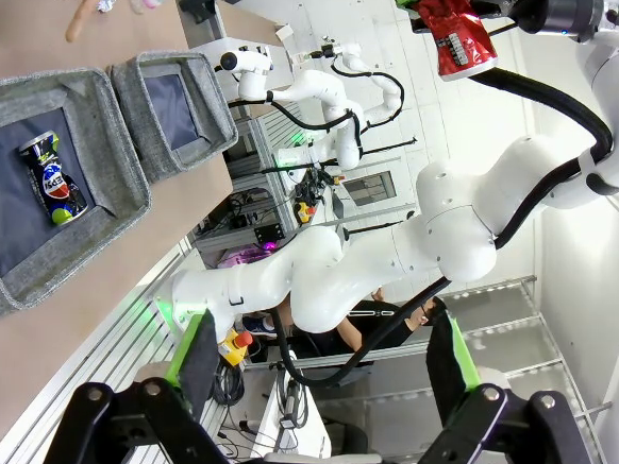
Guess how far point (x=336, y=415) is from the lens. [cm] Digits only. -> 302.9
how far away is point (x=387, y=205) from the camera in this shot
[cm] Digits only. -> 282.5
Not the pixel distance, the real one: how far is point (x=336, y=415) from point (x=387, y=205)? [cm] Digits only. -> 180.6
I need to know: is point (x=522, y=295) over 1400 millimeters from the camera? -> Yes
